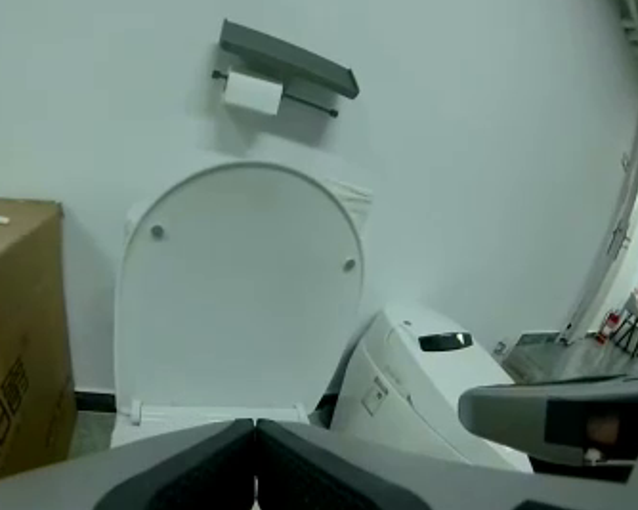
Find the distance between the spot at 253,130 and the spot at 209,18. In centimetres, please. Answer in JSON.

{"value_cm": 24.7}

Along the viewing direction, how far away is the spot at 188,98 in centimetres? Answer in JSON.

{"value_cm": 49.9}

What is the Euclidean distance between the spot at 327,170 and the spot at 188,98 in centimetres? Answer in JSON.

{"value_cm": 35.4}

